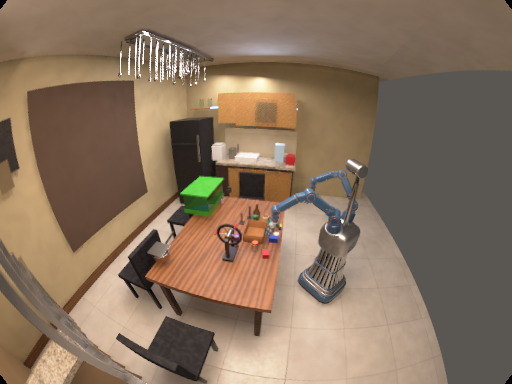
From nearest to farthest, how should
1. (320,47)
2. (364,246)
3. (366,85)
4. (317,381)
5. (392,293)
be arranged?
(317,381) < (392,293) < (320,47) < (364,246) < (366,85)

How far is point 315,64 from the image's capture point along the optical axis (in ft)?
10.38

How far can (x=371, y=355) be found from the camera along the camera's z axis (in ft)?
3.87

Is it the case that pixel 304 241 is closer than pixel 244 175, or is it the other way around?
pixel 304 241

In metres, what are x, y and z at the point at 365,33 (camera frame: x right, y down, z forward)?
(1.170, -1.694, 1.273)

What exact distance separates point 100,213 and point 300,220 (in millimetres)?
3390

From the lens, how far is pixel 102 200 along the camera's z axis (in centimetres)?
207.1

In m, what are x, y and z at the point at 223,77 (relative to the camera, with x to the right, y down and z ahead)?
(-0.723, -2.546, 3.642)

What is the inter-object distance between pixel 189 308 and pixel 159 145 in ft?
9.72

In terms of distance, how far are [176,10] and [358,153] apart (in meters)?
4.20

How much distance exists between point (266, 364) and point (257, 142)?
3802 millimetres

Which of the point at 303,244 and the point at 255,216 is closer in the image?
the point at 255,216

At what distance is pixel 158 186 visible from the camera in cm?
347.9

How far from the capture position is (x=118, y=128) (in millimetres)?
2197

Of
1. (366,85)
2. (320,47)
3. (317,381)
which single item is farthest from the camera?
(366,85)

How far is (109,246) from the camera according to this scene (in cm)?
222.9

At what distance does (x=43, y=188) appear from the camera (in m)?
1.13

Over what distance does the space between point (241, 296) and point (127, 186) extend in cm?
251.7

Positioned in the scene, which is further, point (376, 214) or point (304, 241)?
point (376, 214)

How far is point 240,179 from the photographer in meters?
3.20

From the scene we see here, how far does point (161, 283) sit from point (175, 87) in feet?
12.58

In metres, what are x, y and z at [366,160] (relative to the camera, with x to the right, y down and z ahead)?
(2.568, -0.732, 3.848)

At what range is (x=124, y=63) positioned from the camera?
6.356 ft
